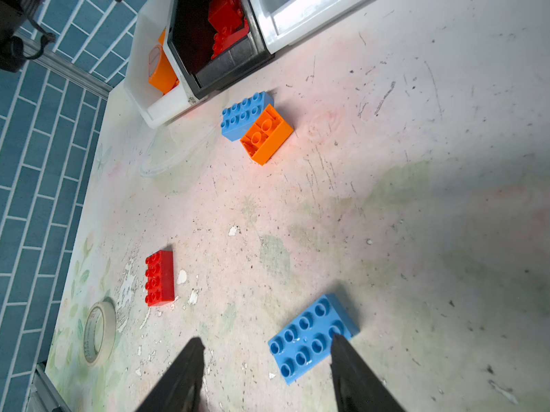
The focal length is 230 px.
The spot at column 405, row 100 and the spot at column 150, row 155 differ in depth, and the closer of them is the spot at column 405, row 100.
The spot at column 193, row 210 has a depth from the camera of 31.5 centimeters.
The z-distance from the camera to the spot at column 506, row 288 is 13.7 centimeters.
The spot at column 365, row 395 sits 6.4 centimeters from the camera.
